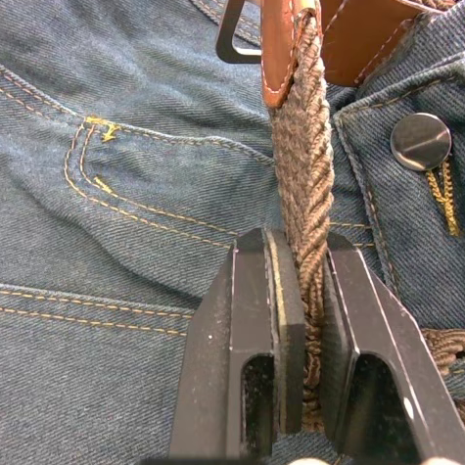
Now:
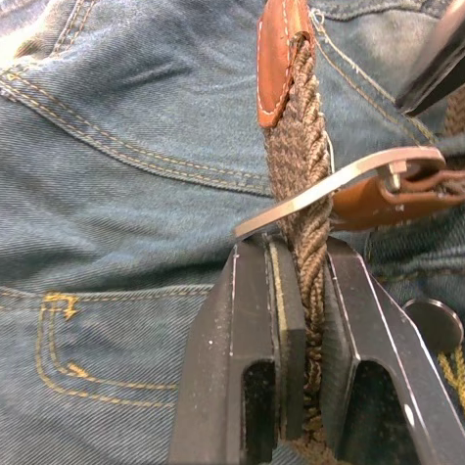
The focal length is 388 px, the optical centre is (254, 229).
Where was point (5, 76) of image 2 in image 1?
out of view
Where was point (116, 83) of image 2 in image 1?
out of view
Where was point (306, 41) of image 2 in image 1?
moved
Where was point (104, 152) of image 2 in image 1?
out of view
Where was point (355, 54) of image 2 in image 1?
out of view
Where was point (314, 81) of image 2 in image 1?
moved
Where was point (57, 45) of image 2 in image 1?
out of view
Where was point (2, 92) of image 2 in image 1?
out of view
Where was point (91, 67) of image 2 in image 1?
out of view
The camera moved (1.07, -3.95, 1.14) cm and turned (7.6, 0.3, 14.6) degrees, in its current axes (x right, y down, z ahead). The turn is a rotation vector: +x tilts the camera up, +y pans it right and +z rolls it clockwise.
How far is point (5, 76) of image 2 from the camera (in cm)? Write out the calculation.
In image 1: out of view, so can't triangulate
Depth ≈ 17.2 cm
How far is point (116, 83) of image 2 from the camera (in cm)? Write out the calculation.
In image 1: out of view, so can't triangulate
Depth ≈ 19.5 cm
